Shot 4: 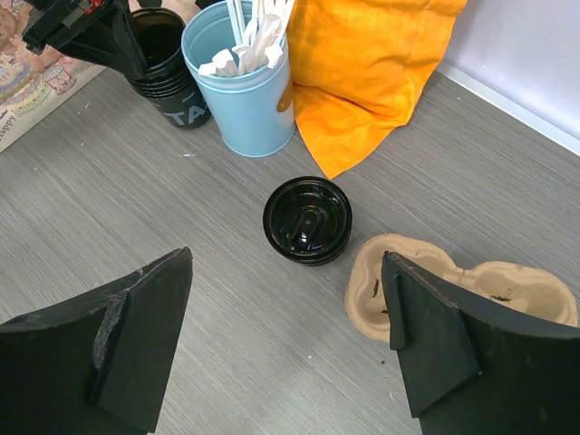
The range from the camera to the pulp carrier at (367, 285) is 362 mm.
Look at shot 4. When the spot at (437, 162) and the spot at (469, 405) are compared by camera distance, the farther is the spot at (437, 162).
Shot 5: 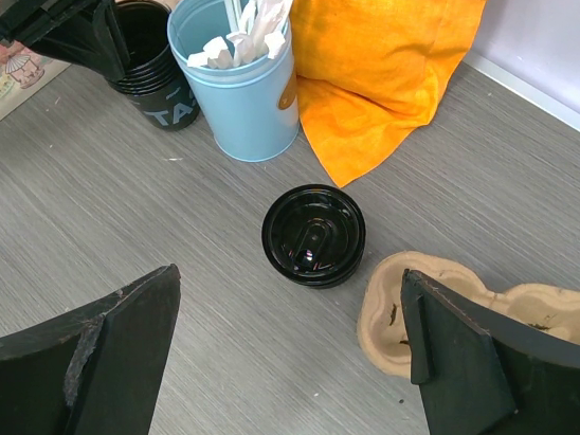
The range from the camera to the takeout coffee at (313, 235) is 370 mm.
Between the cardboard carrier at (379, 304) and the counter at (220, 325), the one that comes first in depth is the cardboard carrier.
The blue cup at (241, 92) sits 371 mm from the camera.
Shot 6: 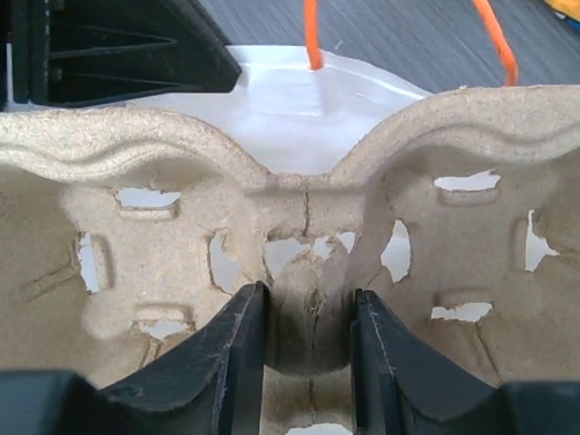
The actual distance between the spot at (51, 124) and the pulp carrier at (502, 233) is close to 135 mm.
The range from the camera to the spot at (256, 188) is 129 mm.
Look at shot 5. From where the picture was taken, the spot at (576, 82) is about 473 mm away.
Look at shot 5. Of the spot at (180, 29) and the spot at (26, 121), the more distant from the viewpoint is the spot at (26, 121).
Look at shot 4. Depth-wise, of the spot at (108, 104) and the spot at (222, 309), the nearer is the spot at (222, 309).
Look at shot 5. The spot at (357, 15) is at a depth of 386 mm.
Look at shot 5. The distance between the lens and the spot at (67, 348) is 77 mm.
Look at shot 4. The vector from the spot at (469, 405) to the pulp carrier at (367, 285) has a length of 289 mm.
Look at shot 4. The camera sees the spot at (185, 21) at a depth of 472 mm.
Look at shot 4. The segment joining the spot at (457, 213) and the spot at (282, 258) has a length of 224 mm.
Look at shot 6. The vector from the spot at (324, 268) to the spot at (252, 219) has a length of 22 mm.
